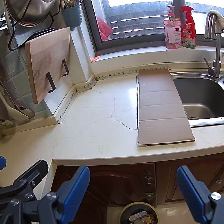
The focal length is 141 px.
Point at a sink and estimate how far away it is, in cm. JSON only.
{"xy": [208, 100], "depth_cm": 70.9}
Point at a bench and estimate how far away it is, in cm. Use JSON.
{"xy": [96, 129], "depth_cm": 48.2}
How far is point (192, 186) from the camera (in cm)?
8.8
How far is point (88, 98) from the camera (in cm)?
64.6
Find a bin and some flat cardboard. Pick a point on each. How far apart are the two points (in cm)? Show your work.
Bin: pixel (139, 220), depth ≈ 77.9 cm
Flat cardboard: pixel (160, 107), depth ≈ 49.9 cm
Difference in the image plane ≈ 67.5 cm
Depth difference = 77.9 - 49.9 = 28.0 cm
Straight-line distance = sqrt(difference in the image plane^2 + depth difference^2) = sqrt(67.5^2 + 28.0^2) = 73.1 cm
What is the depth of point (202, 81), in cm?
67.2
